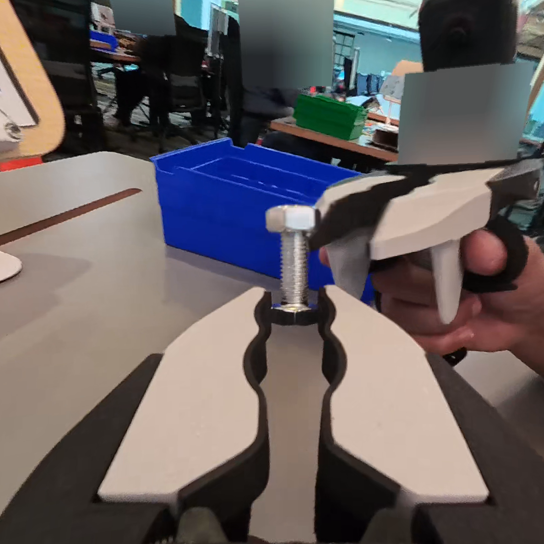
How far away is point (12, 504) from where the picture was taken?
60 millimetres

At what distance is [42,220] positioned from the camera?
0.49 meters

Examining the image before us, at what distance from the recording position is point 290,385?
0.966 feet

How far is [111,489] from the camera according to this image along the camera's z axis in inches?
2.40

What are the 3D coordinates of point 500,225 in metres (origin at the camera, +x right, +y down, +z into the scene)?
(0.106, -0.020, 0.166)

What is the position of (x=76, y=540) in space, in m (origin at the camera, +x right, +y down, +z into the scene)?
(-0.030, 0.041, 0.054)

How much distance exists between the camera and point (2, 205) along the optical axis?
1.648ft

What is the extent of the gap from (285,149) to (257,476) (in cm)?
197.8

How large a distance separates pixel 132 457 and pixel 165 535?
1.5cm

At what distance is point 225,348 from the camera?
0.10 meters

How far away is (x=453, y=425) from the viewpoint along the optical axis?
0.07m

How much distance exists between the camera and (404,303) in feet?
0.71

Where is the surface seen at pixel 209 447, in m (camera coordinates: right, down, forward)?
(-0.012, 0.034, 0.068)

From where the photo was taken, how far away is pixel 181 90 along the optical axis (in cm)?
361.7
